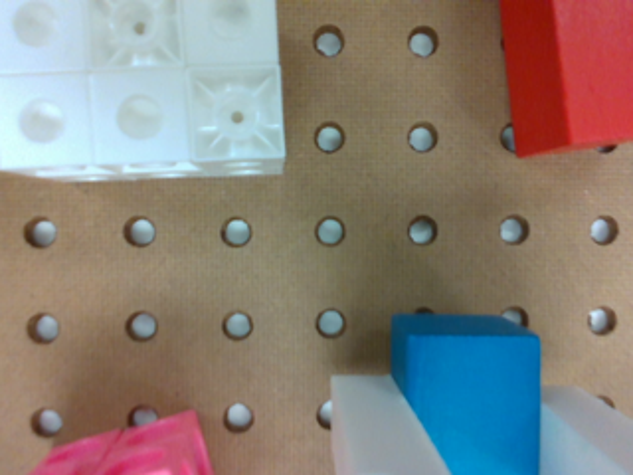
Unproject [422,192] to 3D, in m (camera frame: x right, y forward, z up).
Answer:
(0.028, 0.165, 0.012)

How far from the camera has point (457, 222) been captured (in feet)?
0.55

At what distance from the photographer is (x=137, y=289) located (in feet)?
0.53

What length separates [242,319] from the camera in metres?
0.17

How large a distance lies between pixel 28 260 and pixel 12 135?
4.9 centimetres

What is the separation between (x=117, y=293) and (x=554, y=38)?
0.408 feet

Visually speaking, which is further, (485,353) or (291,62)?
(291,62)

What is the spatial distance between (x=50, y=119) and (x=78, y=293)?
56mm

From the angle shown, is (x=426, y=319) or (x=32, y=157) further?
(x=426, y=319)

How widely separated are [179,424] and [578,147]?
12.2cm

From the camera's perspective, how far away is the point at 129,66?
0.406 ft

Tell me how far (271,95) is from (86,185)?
6.3 cm

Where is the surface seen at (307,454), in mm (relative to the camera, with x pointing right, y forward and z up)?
(-3, 167, -60)

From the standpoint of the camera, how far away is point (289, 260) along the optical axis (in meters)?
0.16

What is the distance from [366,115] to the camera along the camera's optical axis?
0.16m

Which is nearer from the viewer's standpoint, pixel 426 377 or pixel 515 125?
pixel 426 377

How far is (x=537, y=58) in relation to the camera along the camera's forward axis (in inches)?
5.76

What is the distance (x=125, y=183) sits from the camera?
0.527 ft

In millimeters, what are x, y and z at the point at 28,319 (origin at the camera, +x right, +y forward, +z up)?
(-76, 161, -22)

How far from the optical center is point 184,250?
0.16 meters
